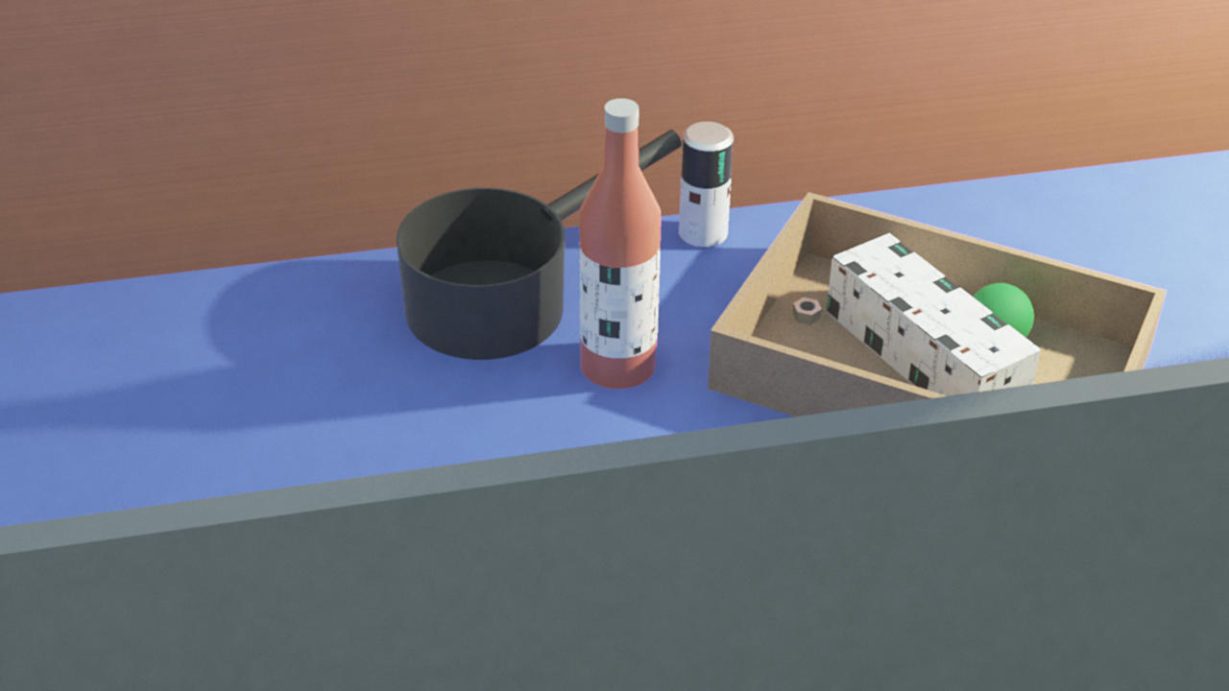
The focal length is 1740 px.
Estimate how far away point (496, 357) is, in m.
1.755
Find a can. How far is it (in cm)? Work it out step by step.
Pixel: (705, 184)
Edge pixels: (701, 248), (709, 122)
Apparent size = √((709 − 701)² + (248 − 122)²) = 126 px
Real size ≈ 14.0 cm
Depth = focal length × real size ÷ apparent size = 1740 × 14.0 ÷ 126 = 193.3 cm
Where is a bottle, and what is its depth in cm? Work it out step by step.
Pixel: (619, 261)
Edge pixels: (580, 243), (659, 243)
Apparent size = 659 − 580 = 79 px
Real size ≈ 7.4 cm
Depth = focal length × real size ÷ apparent size = 1740 × 7.4 ÷ 79 = 163.0 cm
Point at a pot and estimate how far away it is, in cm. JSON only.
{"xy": [487, 254], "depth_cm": 187.1}
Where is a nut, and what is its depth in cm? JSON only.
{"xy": [807, 311], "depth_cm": 179.3}
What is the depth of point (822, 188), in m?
2.157
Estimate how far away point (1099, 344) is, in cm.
177.9
